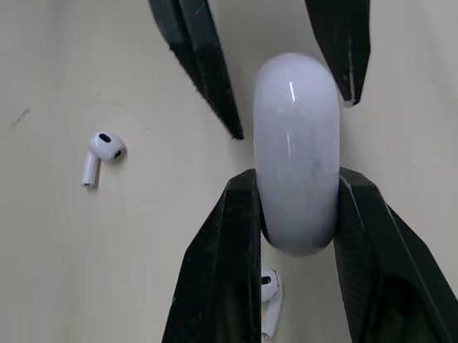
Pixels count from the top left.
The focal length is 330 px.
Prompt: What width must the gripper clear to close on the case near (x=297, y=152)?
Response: 2.1 cm

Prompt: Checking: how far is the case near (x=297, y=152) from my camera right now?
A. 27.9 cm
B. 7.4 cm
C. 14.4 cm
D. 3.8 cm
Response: B

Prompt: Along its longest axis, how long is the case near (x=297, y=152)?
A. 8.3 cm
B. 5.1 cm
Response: B

